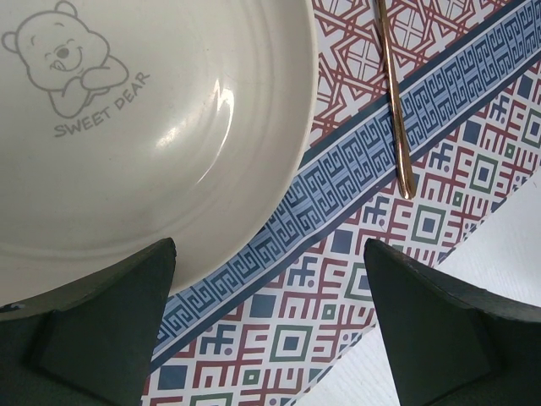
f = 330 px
lens-to-slim copper-coloured spoon seen at [396, 110] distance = 0.204m
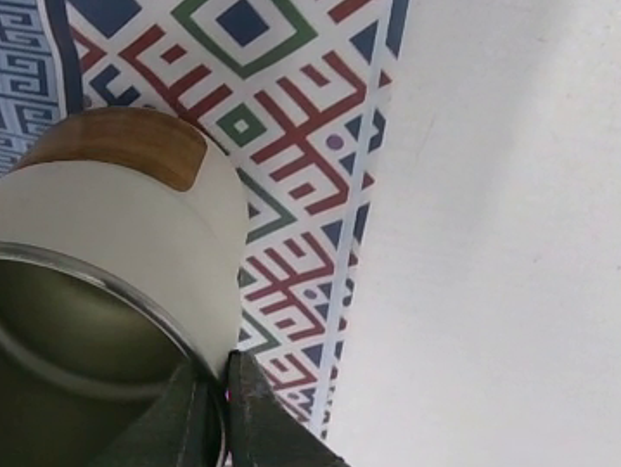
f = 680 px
lens-to-point at [618, 334] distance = 0.215m
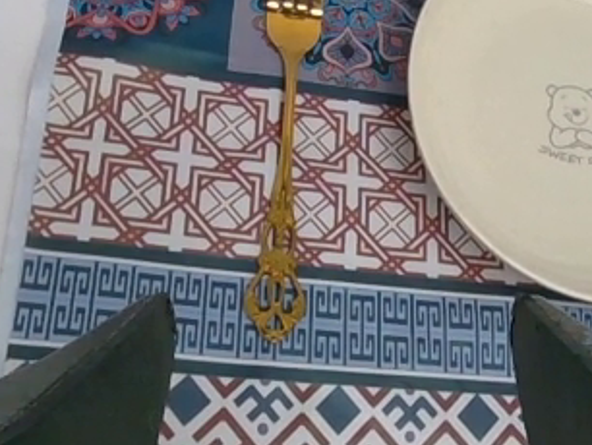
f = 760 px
lens-to-gold fork seen at [289, 134] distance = 0.348m
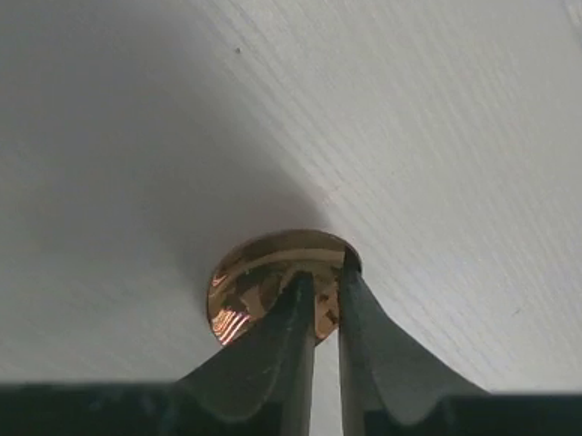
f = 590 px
lens-to-point at [221, 189] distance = 0.147m
